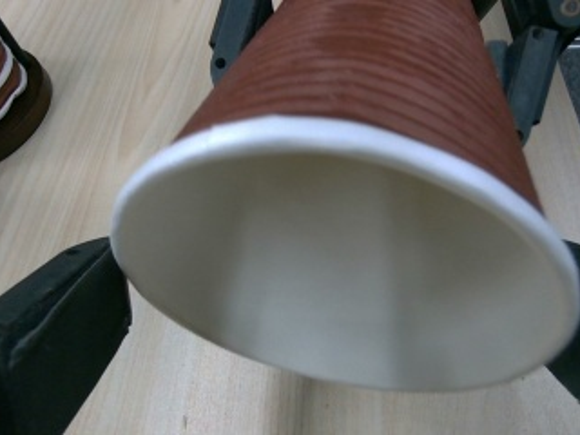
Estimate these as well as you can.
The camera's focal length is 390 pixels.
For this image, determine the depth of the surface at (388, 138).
roughly 1.9 in
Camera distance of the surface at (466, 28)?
roughly 3.2 in
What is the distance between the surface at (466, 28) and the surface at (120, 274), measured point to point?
roughly 3.5 in
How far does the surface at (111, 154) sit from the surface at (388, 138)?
roughly 8.7 in
